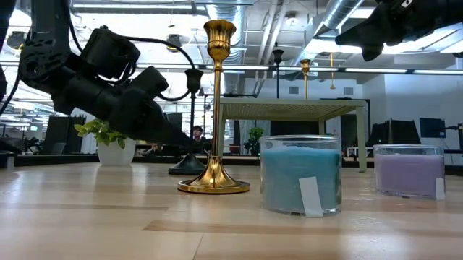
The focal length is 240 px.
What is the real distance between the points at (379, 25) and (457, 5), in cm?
10.4
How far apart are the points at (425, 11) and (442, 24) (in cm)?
10.9
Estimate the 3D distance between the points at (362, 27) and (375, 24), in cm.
2.0
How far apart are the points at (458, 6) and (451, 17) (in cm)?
1.5
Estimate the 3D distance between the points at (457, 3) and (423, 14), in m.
0.11
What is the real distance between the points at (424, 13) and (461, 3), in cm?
11.6
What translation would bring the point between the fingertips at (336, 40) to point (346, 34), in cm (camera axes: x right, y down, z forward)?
1.2, -0.6, -1.0
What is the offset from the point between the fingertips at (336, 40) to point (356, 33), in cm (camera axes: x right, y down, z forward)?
2.6, -0.4, -1.7
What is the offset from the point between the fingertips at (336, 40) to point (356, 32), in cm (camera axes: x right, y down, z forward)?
2.6, -0.5, -1.7
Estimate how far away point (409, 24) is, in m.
0.32
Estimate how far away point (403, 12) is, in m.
0.34
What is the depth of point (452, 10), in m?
0.35
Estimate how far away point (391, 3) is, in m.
0.39
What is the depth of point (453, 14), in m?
0.36
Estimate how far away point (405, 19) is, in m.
0.36
